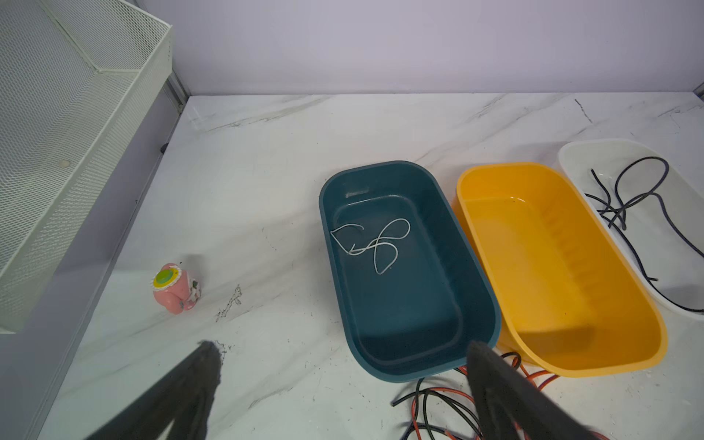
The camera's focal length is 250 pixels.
<question>In a selfie-style mirrored version of this photo, is the pink toy on the left side?
A: no
B: yes</question>
<answer>A</answer>
<question>Which way, right or left, is the correct direction to pan the camera to centre the pink toy?
A: right
B: left</question>
<answer>B</answer>
<question>Which thirds line could the yellow tub @ (583,324) reach without crossing the centre of the frame: left or right?
A: left
B: right</question>
<answer>B</answer>
<question>To keep the yellow tub @ (583,324) in view, which half of the photo should you cover, the left or right?
A: left
B: right</question>
<answer>A</answer>
